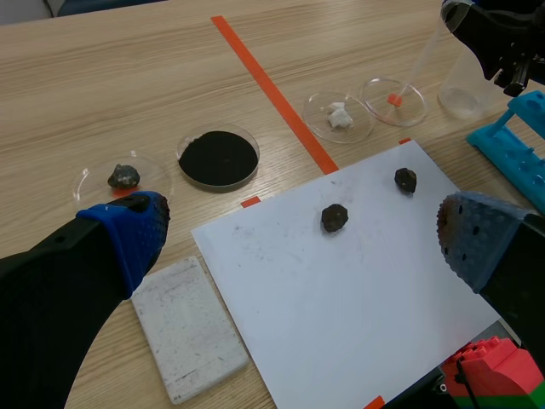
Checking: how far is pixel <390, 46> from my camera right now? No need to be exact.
53 centimetres.
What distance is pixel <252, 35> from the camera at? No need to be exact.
50 centimetres.
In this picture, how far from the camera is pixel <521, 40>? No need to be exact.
30 centimetres.
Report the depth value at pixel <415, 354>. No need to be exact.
29 centimetres.
